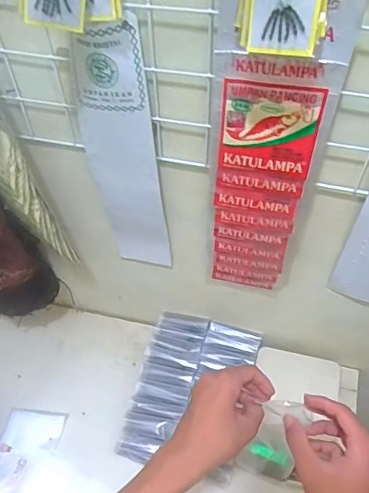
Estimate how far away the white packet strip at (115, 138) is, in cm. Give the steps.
Edges: (100, 24), (136, 261)
Real span: about 31.6 cm
Span in pixels = sqrt((136 - 100)^2 + (261 - 24)^2) = 240 px
Focal length: about 450 px
Depth = focal length * real span / span in pixels = 450 * 31.6 / 240 = 59.2 cm
